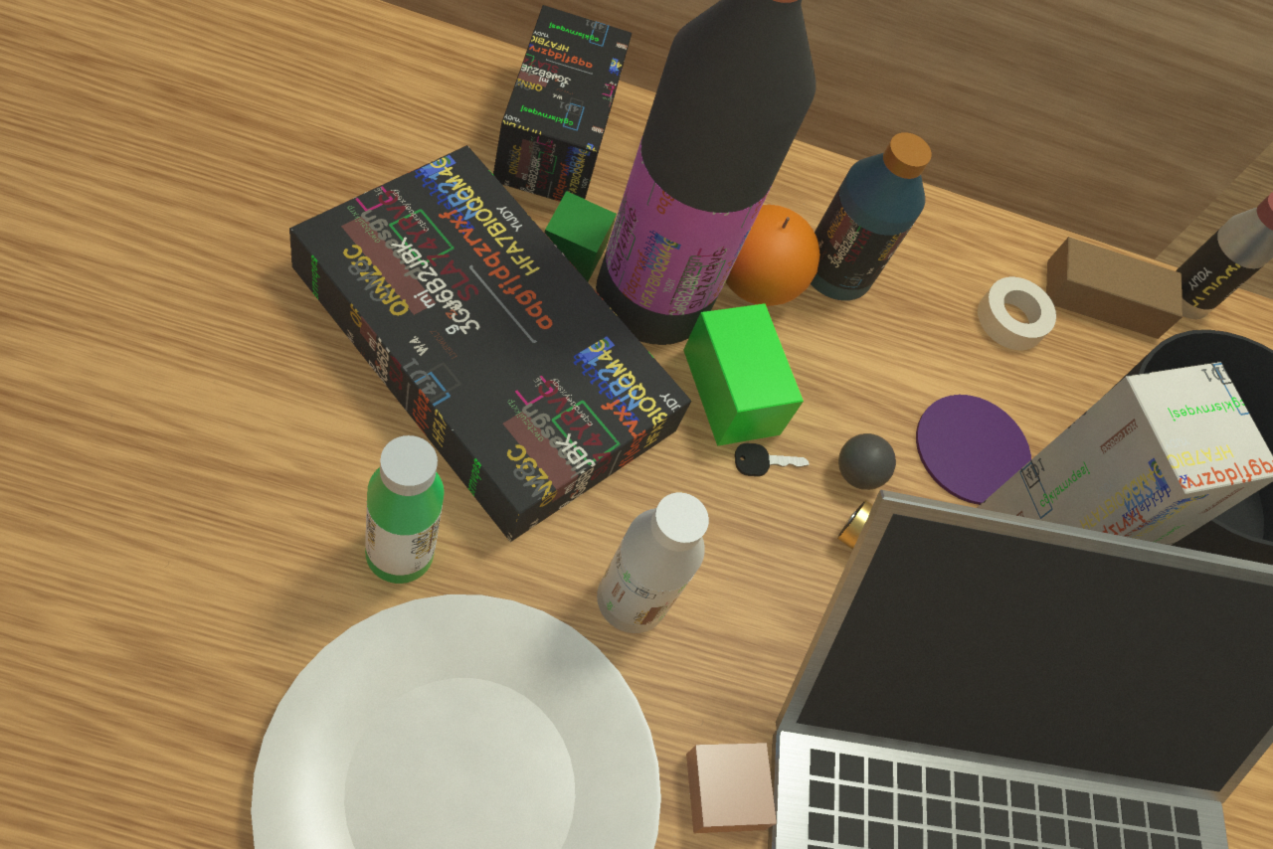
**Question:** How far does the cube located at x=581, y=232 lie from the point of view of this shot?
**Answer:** 83.6 centimeters

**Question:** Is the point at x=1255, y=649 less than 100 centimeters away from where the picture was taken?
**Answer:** yes

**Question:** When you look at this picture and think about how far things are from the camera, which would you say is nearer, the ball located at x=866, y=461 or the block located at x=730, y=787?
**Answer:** the block

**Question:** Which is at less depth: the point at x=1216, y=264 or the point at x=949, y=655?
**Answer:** the point at x=949, y=655

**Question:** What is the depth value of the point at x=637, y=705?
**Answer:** 70.7 centimeters

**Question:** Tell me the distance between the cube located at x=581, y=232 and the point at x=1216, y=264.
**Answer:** 51.2 centimeters

